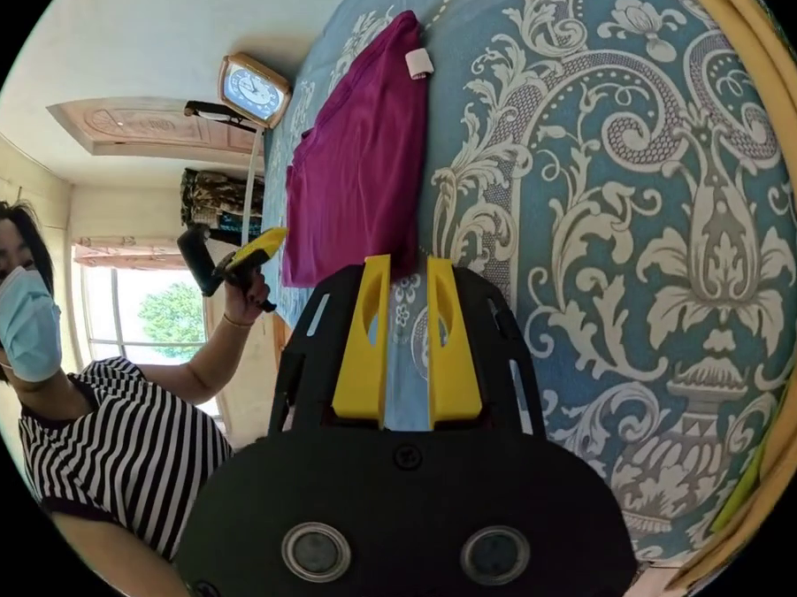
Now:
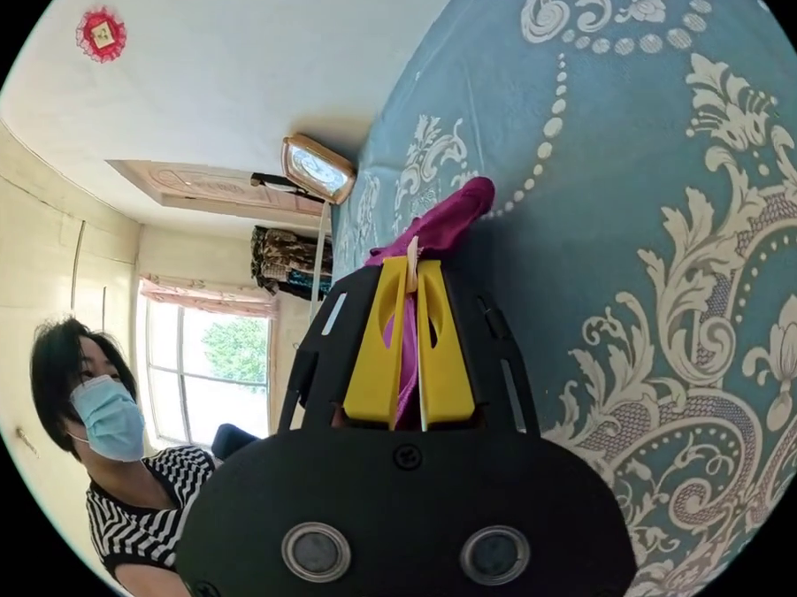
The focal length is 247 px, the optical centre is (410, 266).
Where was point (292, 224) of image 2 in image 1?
[222, 164]
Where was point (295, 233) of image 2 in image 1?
[226, 173]
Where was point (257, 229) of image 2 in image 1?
[187, 172]
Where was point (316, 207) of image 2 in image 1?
[247, 141]
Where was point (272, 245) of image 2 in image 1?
[201, 187]
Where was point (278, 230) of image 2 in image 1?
[208, 172]
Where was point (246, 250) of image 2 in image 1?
[175, 198]
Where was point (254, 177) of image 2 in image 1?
[188, 106]
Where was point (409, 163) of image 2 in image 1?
[345, 51]
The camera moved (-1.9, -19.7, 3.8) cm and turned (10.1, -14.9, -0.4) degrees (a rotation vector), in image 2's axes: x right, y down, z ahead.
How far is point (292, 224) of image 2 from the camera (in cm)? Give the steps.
Same point in image 1: (222, 164)
Lens distortion: too large to triangulate
Depth by eye ≈ 251.7 cm
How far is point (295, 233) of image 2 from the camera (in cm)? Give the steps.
Same point in image 1: (226, 173)
Lens distortion: too large to triangulate
Depth by eye ≈ 277.4 cm
